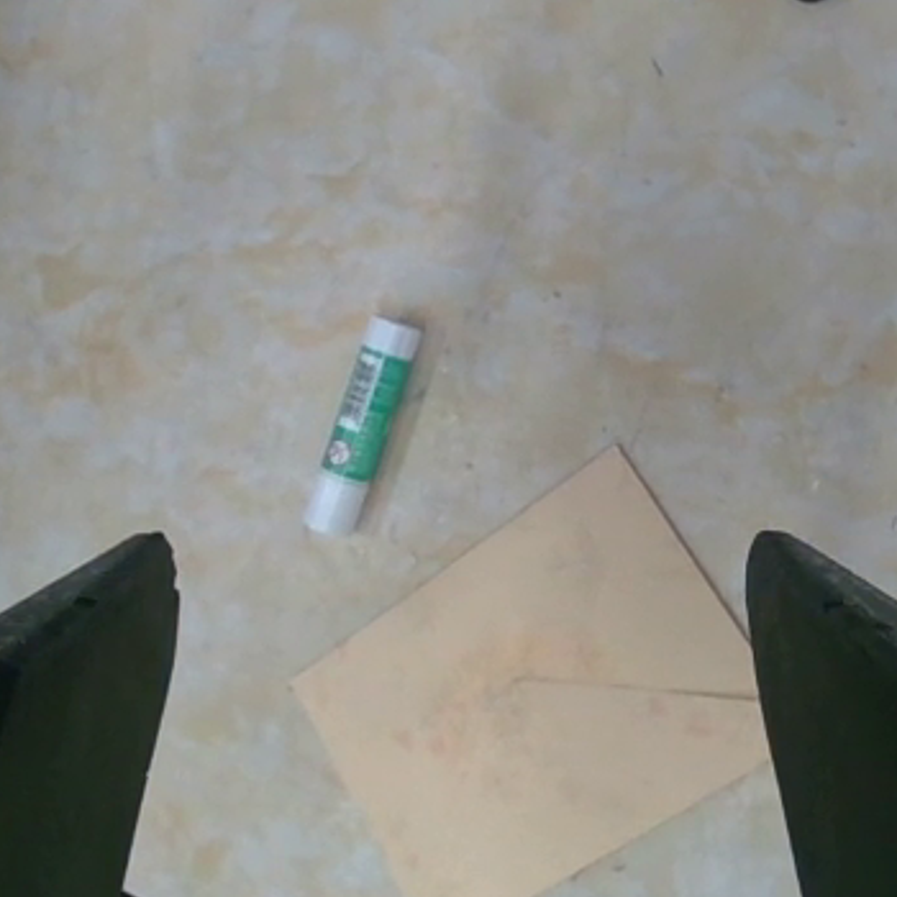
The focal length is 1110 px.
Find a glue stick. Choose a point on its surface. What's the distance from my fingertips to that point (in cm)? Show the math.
Where the fingertips would meet: pixel (460, 553), depth ≈ 14.9 cm
Glue stick: pixel (388, 347), depth ≈ 40.1 cm
Ahead = object depth - fingertip depth = 40.1 - 14.9 = 25.2 cm
Right of the fingertips ≈ -3.3 cm
Down from the fingertips ≈ -3.9 cm
Distance = sqrt(ahead^2 + right^2 + down^2) = sqrt(25.2^2 + (-3.3)^2 + (-3.9)^2) = 25.7 cm
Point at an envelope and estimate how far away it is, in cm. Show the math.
Location: (531, 711)
Edge pixels: (453, 565), (618, 846)
Size in pixels = sqrt((618 - 453)^2 + (846 - 565)^2) = 326 px
Real size ≈ 11.0 cm
Distance from the camera = focal length * real size / size in pixels = 1110 * 11.0 / 326 = 37.5 cm
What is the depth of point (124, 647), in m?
0.124
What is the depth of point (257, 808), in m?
0.433
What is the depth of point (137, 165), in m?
0.481
